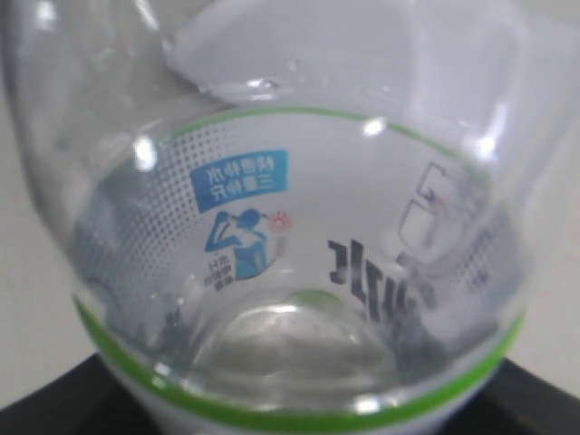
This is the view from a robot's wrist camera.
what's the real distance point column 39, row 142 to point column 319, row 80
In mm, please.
181 mm

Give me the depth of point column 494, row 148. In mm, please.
270 mm

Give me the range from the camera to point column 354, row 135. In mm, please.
270 mm

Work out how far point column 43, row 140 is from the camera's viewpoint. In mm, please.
277 mm

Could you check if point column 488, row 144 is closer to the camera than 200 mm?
no

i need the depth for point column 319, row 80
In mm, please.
300 mm

